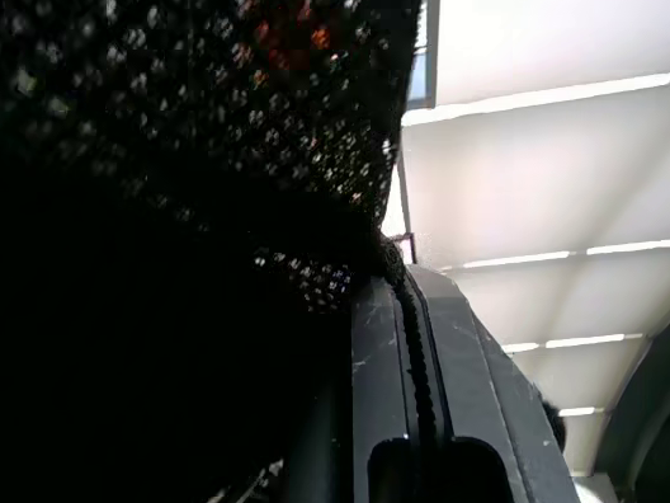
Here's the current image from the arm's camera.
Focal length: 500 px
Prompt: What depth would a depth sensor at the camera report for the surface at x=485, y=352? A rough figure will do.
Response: 6 centimetres.

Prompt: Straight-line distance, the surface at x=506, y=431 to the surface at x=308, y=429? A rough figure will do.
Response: 2 centimetres.

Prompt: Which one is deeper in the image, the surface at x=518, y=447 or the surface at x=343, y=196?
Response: The surface at x=343, y=196.

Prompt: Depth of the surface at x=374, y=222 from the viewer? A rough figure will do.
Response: 8 centimetres.

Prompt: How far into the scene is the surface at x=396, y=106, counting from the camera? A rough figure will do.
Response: 7 centimetres.

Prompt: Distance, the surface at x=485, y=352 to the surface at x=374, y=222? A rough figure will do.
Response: 3 centimetres.

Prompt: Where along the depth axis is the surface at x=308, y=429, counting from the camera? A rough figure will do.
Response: 6 centimetres.

